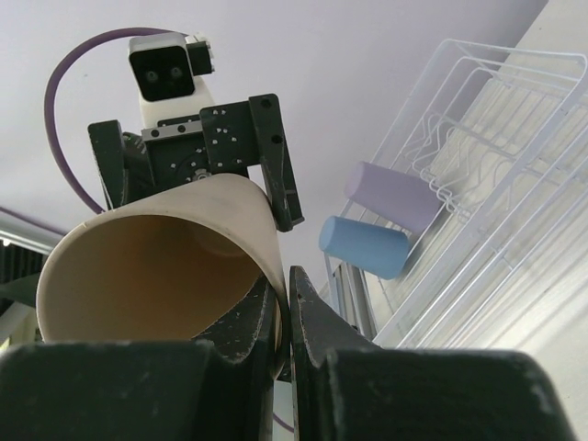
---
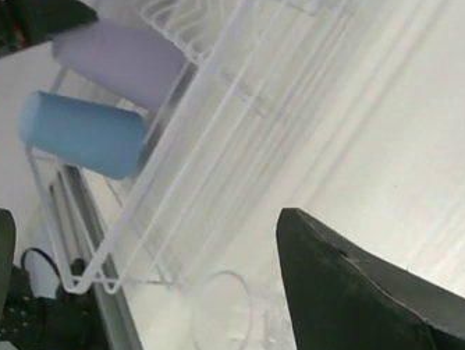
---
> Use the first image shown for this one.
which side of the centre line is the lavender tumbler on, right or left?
right
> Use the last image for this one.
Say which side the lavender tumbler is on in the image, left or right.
left
